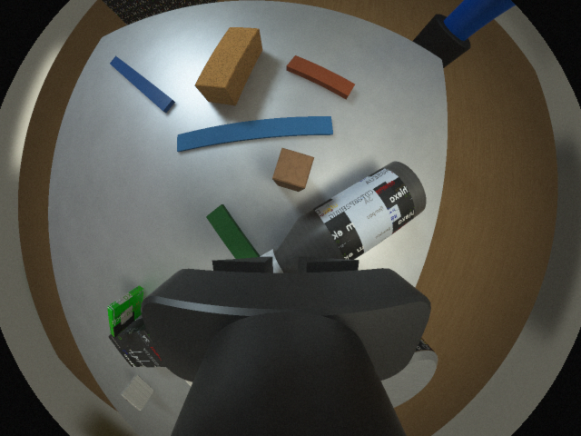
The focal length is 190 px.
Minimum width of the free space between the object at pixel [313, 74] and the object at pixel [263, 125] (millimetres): 30
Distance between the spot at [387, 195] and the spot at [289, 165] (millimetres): 76
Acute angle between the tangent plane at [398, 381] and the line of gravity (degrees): 90
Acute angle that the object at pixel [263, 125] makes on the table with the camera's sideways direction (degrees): 4
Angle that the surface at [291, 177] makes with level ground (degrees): 1
